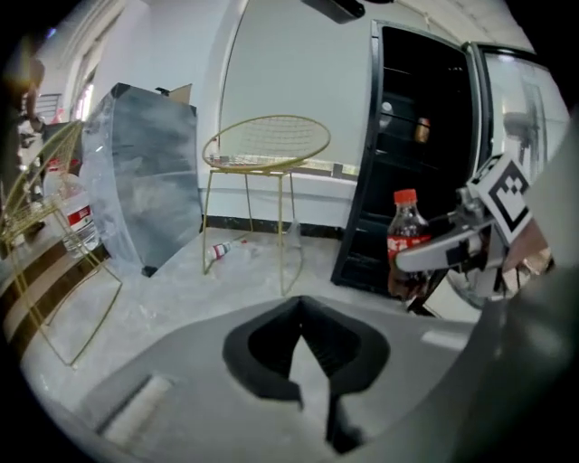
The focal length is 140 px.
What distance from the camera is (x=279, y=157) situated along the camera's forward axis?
2.914ft

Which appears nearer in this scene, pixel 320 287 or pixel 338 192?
pixel 320 287

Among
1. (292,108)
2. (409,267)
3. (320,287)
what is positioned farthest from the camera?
(292,108)

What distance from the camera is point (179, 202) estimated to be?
0.616m

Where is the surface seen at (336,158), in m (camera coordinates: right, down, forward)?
(0.283, -0.478, 0.838)

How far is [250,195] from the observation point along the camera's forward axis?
79.8cm

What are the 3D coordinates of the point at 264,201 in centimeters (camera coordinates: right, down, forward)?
(-17.9, -17.3, 80.9)

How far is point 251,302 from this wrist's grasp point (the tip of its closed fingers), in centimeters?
41.6

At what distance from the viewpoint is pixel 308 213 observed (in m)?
0.826

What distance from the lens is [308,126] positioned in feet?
2.609

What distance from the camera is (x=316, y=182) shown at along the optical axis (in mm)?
736

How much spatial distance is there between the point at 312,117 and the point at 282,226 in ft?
2.499

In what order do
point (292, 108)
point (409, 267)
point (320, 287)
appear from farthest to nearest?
1. point (292, 108)
2. point (320, 287)
3. point (409, 267)

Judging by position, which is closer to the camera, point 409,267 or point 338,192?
point 409,267

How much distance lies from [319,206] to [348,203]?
17.8 cm

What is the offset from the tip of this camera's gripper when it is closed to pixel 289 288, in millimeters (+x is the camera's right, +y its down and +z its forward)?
(-27, 179, 396)

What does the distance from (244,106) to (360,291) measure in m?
1.318

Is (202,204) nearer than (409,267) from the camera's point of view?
No

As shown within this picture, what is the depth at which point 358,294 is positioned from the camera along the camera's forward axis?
492mm

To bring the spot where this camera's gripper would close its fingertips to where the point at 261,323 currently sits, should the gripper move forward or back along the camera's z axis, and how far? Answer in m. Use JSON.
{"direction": "back", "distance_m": 0.044}

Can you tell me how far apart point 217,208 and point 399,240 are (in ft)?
3.155

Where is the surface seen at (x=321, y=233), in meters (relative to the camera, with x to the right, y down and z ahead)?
(0.180, 0.028, 0.878)

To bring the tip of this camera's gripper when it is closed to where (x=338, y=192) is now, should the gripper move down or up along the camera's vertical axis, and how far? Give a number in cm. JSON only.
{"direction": "up", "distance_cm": 27.0}

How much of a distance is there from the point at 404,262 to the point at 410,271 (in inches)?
0.52

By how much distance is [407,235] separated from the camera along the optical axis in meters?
0.136

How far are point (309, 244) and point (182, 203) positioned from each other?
0.783 metres

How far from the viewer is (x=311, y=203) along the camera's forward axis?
31.37 inches
